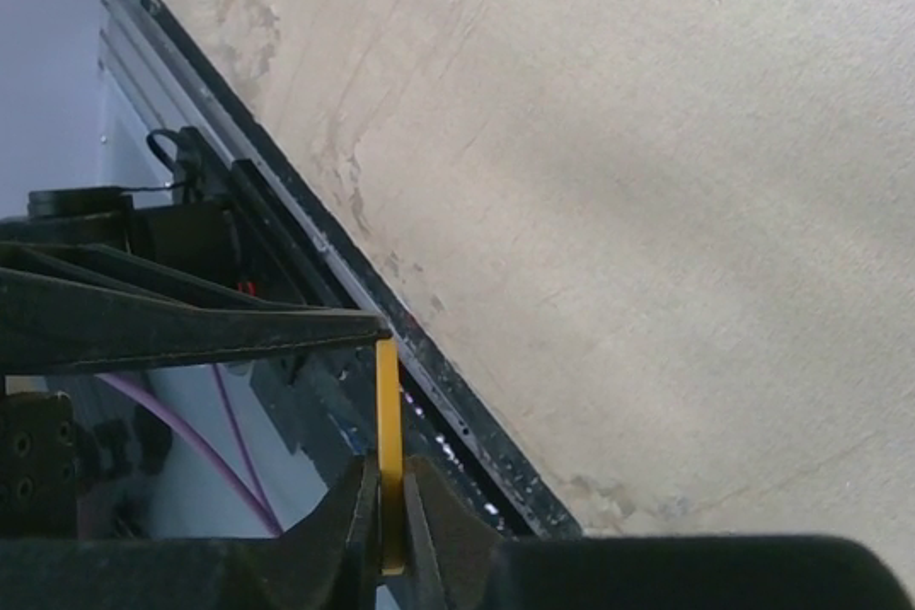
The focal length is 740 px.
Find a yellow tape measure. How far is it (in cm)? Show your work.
Location: (385, 353)
Opposite edges: (386, 339), (395, 573)
Apparent size = sqrt((395 - 386)**2 + (573 - 339)**2) = 234 px
Physical size ~ 4.5 cm
Distance from the camera = focal length * physical size / apparent size = 740 * 4.5 / 234 = 14.2 cm
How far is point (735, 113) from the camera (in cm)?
21.1
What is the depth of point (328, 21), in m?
0.375
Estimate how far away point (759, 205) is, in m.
0.210
